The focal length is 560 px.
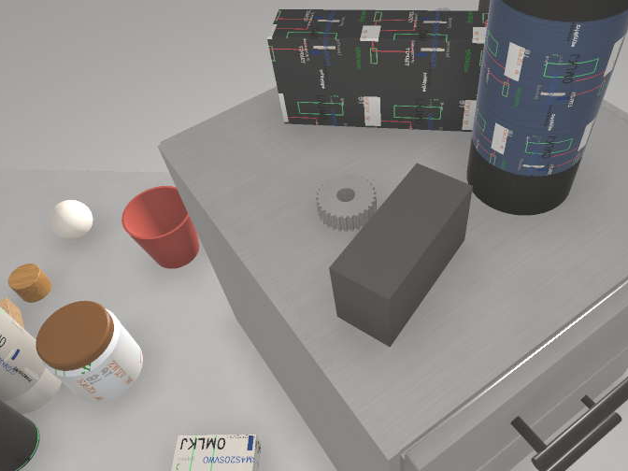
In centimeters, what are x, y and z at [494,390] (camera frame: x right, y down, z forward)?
(10.7, 9.2, 32.4)

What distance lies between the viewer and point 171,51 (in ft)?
8.398

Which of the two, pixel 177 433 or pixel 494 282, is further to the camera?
pixel 177 433

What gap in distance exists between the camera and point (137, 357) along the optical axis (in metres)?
0.670

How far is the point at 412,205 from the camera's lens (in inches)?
13.20

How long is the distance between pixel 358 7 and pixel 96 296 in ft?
7.373

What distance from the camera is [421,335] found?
341mm

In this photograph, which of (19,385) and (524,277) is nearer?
(524,277)

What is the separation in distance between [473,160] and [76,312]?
0.466 metres

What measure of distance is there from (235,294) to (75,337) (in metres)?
0.189

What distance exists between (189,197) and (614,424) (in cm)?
43.4

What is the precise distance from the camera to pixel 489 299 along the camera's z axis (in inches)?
13.82

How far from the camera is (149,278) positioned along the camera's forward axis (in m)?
0.769

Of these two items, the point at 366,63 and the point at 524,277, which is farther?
the point at 366,63

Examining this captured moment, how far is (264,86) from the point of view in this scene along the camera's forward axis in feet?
7.617

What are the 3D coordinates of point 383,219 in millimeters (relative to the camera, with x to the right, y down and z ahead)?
(42, -10, 331)

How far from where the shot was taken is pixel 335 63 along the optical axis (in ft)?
1.380
